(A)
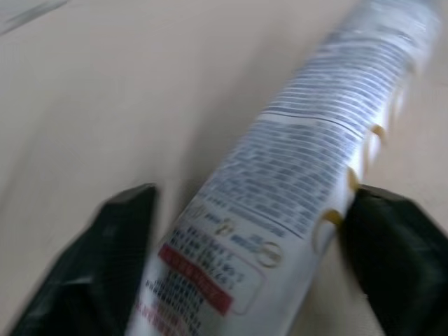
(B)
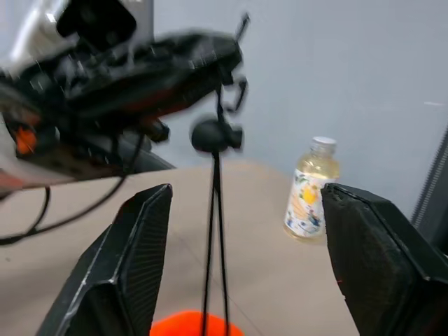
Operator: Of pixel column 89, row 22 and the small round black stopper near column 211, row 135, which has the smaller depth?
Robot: the small round black stopper near column 211, row 135
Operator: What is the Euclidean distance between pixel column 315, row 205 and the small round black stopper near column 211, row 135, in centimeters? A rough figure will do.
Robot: about 37 cm
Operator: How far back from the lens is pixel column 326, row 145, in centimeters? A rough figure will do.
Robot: about 43 cm
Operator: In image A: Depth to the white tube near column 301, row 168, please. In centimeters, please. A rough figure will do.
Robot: about 8 cm
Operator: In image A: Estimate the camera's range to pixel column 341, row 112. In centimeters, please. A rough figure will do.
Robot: about 9 cm
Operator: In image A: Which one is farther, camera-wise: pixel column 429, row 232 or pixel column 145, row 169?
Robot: pixel column 145, row 169
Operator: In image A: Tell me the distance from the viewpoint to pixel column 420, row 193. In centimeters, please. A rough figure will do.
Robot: about 10 cm
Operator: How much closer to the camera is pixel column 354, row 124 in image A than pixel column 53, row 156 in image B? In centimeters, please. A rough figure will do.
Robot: 3 cm
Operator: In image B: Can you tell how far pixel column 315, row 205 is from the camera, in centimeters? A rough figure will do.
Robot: about 43 cm
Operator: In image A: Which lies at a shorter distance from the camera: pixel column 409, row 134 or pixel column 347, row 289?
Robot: pixel column 347, row 289
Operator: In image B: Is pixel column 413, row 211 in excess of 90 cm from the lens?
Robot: no
